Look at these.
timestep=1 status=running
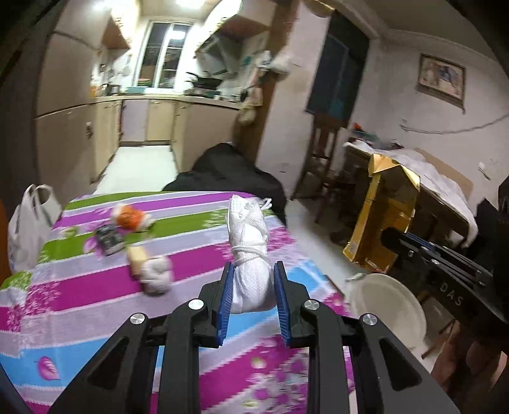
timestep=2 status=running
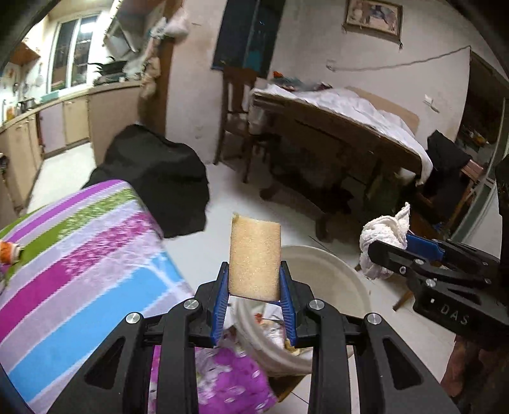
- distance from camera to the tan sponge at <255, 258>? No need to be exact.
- 110 millimetres.
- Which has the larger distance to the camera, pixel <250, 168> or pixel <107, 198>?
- Pixel <250, 168>.
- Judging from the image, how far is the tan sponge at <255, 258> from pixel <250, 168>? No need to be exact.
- 1775 millimetres.
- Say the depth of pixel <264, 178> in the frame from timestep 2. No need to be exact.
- 1690 millimetres.
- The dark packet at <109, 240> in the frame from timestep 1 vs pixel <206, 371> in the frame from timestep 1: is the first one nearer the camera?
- No.
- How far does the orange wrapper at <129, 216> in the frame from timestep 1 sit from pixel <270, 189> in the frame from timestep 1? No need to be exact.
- 1073 millimetres.
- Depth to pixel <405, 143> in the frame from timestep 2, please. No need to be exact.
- 605 millimetres.
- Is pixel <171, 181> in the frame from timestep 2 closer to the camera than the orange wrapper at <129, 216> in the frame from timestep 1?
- No.
